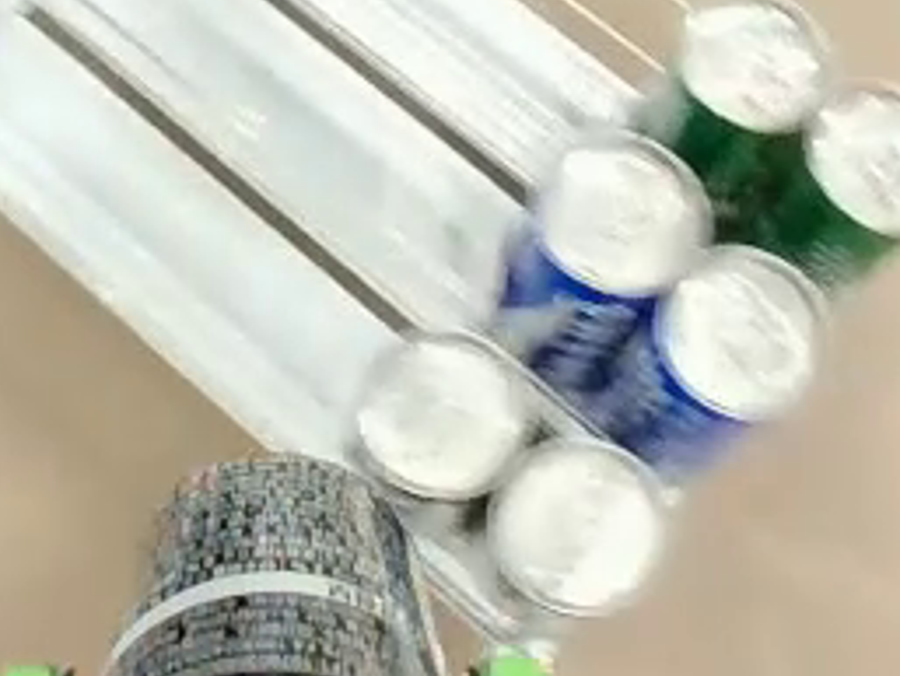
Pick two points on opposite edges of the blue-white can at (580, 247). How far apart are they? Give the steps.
True size ≈ 4.4 cm
Opposite edges: (534, 212), (653, 303)
Apparent size = √((653 − 534)² + (303 − 212)²) = 150 px
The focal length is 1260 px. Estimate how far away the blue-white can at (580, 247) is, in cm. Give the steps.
Depth = focal length × true size / apparent size = 1260 × 4.4 / 150 = 37.0 cm
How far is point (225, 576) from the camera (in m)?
0.15
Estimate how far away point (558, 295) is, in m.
0.38
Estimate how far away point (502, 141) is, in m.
0.52
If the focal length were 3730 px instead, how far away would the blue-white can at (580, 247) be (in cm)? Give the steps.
Depth = focal length × true size / apparent size = 3730 × 4.4 / 150 = 109.4 cm
